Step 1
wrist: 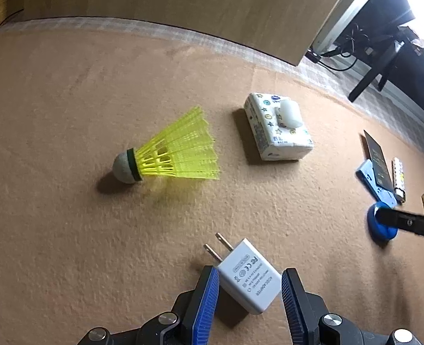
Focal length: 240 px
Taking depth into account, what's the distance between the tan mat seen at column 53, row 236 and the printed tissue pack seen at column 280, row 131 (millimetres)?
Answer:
I'd say 219mm.
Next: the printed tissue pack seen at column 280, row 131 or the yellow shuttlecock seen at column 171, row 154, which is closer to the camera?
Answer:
That would be the yellow shuttlecock.
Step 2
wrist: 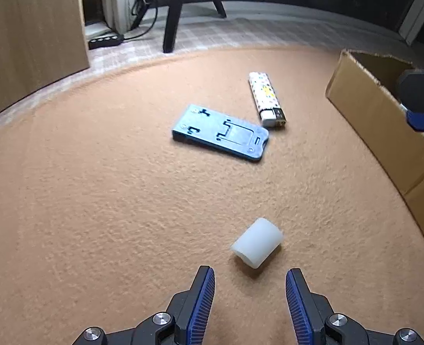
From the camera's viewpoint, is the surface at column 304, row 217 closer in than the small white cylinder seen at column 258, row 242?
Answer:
no
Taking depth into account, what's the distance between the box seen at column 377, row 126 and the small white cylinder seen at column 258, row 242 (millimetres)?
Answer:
Just about 165mm.
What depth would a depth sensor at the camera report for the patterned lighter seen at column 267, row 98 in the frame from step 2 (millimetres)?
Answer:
About 227mm from the camera.
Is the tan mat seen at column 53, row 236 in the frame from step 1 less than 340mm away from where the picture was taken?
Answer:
yes
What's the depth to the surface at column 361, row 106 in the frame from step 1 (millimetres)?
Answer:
372mm from the camera.
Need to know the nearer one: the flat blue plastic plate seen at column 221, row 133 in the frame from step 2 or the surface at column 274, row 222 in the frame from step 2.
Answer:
Pretty sure it's the surface at column 274, row 222 in the frame from step 2.
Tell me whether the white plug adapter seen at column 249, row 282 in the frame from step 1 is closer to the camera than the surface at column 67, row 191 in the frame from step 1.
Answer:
yes
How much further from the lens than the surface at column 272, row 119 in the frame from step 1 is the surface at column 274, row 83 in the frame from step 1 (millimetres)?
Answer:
Estimated 82mm.
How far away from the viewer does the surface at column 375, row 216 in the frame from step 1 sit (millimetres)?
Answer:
The surface at column 375, row 216 in the frame from step 1 sits about 190mm away.
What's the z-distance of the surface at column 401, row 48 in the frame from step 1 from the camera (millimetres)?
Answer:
Looks like 296mm.
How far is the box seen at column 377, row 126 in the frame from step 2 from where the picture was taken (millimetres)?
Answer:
Its depth is about 189mm.
